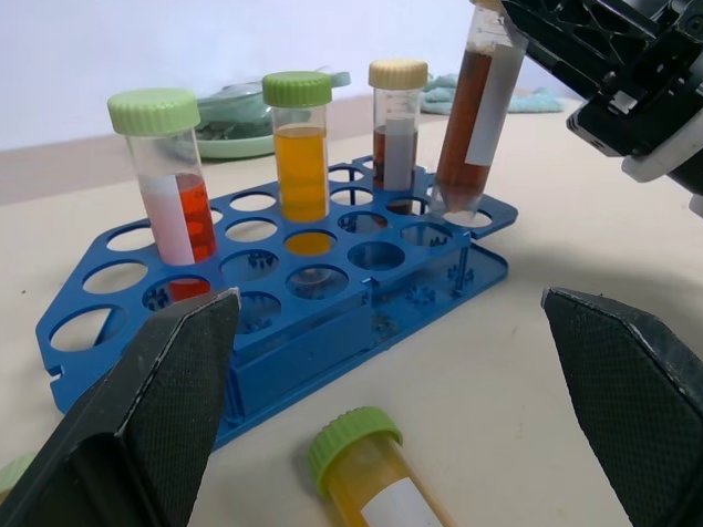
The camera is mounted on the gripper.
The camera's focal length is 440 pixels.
### What is the depth value of the brown tube located at (473,121)? (in millimeters)
about 212 mm

### What is the depth value of the yellow tube located at (374,479)? (in millimeters)
about 135 mm

### What is the depth value of the spot at pixel (473,497)? (in millimeters)
about 151 mm

### What is the depth value of the spot at pixel (1,145)? (in millimeters)
about 511 mm

